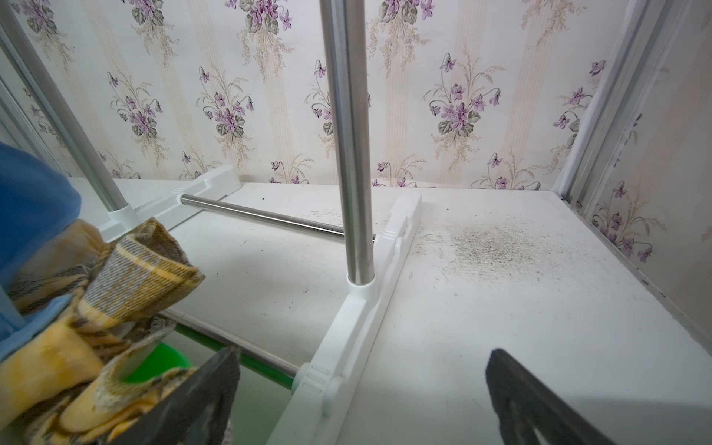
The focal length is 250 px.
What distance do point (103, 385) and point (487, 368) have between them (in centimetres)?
14.3

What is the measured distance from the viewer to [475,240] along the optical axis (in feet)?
1.121

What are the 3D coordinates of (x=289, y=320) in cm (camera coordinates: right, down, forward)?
(-6.9, 9.4, 25.1)

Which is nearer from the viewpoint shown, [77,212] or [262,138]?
[77,212]

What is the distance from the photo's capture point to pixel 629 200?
0.372 m

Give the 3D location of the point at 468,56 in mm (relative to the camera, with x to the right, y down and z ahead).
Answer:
(183, -256, 415)

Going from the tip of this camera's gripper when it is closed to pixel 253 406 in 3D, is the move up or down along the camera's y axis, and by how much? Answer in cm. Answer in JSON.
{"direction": "down", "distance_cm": 8.1}

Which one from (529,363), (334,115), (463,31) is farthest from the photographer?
(463,31)

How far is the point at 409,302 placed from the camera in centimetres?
26.2

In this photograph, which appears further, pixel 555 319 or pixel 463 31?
pixel 463 31

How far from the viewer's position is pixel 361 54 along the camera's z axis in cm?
13.3

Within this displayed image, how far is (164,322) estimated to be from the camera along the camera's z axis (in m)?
0.142

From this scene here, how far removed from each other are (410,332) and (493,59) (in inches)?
16.72

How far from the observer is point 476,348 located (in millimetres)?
219

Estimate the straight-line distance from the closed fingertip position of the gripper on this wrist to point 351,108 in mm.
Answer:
121

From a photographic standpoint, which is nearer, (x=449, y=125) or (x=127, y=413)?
(x=127, y=413)

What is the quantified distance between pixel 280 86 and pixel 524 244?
1.599ft

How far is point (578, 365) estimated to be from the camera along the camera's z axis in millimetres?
204

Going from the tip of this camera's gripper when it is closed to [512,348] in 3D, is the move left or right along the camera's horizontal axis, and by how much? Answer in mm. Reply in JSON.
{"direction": "right", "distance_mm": 134}

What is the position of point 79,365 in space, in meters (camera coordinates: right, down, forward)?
(-0.107, 0.052, 0.096)

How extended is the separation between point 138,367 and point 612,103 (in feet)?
1.989

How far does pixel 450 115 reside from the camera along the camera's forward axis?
1.512 ft

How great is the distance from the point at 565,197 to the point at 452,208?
0.241 meters

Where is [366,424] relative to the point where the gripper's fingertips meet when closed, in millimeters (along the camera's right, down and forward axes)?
(5, 85, 82)

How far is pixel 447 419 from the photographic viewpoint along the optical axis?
178 millimetres

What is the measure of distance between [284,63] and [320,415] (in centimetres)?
51.2

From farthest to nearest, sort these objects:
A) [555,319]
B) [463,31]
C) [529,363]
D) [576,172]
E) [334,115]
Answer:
[576,172] > [463,31] > [555,319] > [529,363] > [334,115]
